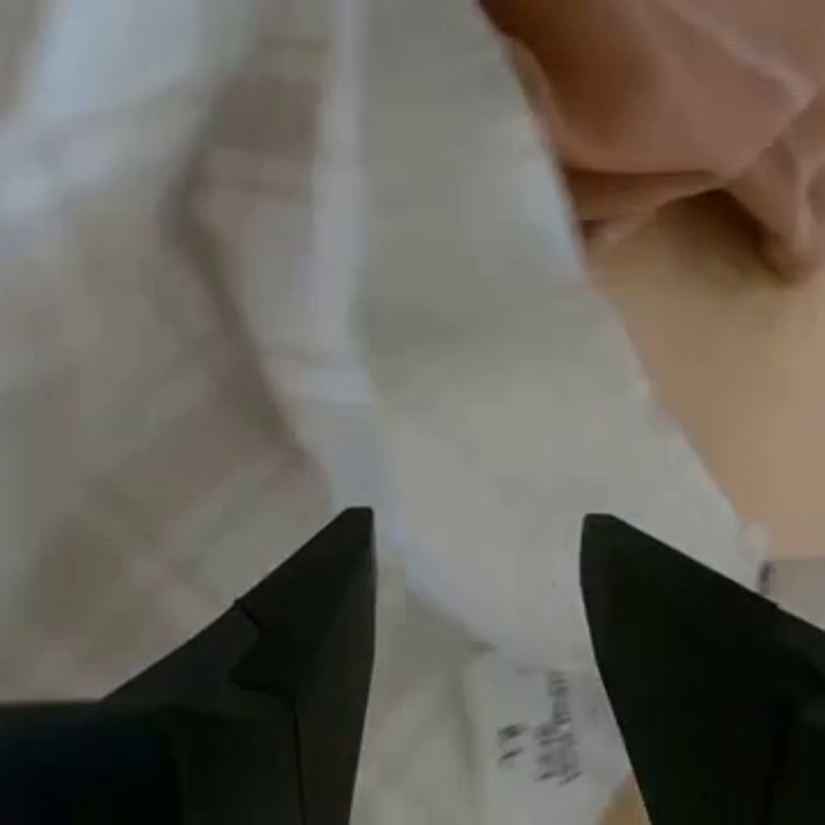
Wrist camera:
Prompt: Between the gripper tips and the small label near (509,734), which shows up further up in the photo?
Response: the gripper tips

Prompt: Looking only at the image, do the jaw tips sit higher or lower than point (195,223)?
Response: lower

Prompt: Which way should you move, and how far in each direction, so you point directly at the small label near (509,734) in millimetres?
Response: 18 mm to the right, 98 mm down

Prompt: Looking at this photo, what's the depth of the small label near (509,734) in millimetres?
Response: around 204 mm

